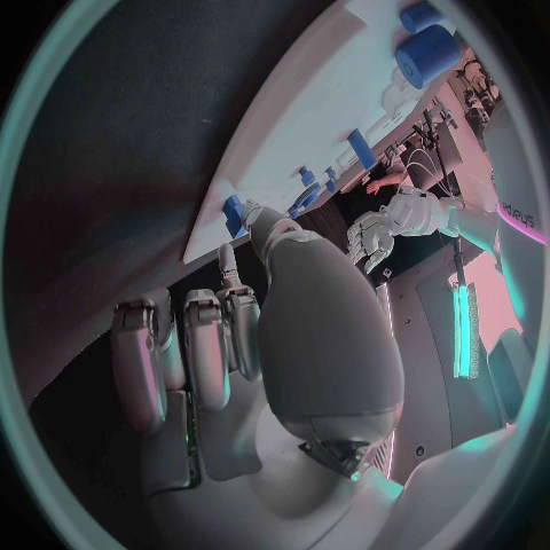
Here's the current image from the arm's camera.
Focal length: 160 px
[request] For this image, determine the depth of pixel (285, 110).
[reply] 6.0 centimetres
[request] Guess how far pixel (241, 124) is from the lens.
[reply] 7.3 centimetres
[request] Could you work out the distance between pixel (218, 197) and pixel (155, 194)?
[reply] 5.0 centimetres
[request] is pixel (219, 207) nearer to camera compared to pixel (155, 194)
[reply] No
